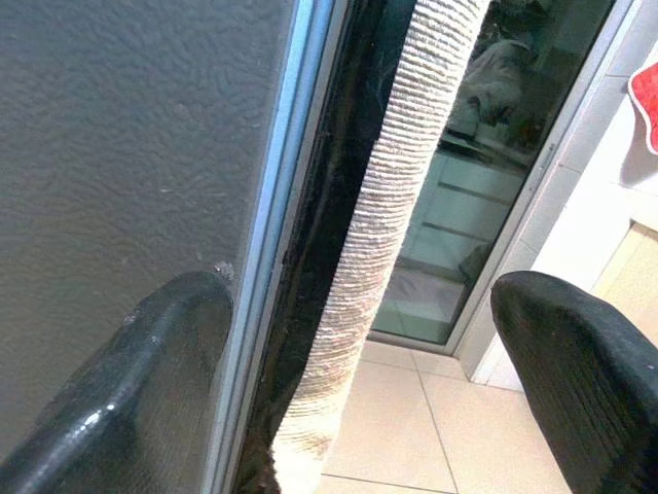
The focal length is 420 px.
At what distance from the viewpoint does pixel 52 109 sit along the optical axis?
0.303 feet

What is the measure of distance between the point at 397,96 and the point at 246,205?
4.2cm

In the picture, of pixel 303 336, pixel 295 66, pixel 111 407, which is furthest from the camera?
pixel 303 336

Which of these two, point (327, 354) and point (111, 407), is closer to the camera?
point (111, 407)

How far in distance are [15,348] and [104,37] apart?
9.1cm

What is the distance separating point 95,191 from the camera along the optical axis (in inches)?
3.93

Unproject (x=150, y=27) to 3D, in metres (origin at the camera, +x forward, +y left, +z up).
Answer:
(0.085, 0.038, 0.046)

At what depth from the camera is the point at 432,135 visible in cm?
9.9

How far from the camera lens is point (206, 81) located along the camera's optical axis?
9.0 cm

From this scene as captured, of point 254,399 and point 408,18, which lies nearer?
point 408,18

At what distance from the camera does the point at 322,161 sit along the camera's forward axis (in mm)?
95

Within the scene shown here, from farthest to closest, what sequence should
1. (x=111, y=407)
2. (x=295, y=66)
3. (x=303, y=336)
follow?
(x=303, y=336)
(x=295, y=66)
(x=111, y=407)

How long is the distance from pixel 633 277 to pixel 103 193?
48.99 inches

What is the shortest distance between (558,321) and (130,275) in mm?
99

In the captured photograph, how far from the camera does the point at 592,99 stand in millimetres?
980

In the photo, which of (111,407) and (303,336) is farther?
(303,336)

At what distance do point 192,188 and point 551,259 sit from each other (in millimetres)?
1174

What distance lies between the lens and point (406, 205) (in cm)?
10.6

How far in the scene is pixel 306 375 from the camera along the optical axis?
0.404ft

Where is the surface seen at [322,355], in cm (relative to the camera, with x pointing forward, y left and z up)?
(12.1, 0.3, -3.2)

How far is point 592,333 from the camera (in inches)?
2.55

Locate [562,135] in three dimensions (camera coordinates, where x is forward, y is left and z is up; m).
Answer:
(1.027, -0.578, 0.282)

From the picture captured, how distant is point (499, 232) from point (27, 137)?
4.142ft
